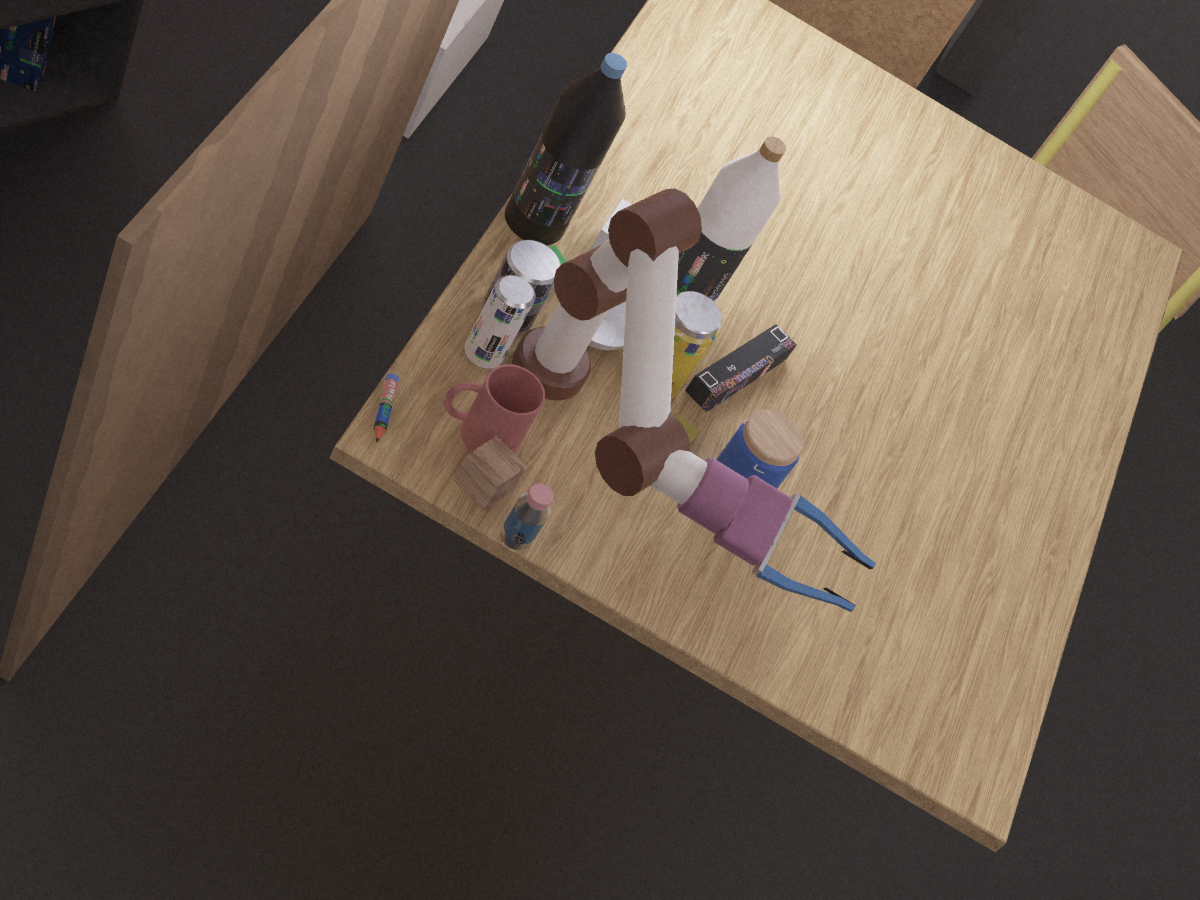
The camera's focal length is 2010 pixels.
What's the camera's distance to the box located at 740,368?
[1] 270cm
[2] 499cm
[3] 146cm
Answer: 1
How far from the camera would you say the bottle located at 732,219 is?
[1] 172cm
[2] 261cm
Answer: 2
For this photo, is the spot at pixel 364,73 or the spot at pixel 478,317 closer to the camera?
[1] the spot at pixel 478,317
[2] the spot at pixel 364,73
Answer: 1
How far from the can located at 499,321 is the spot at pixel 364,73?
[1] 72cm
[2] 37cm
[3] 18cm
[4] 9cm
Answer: 1
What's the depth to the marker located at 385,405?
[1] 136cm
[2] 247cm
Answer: 2
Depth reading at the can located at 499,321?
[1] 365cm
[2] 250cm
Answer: 2
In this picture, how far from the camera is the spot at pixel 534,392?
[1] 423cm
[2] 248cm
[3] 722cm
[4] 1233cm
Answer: 2
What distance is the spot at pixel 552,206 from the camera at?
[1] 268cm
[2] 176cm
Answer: 1
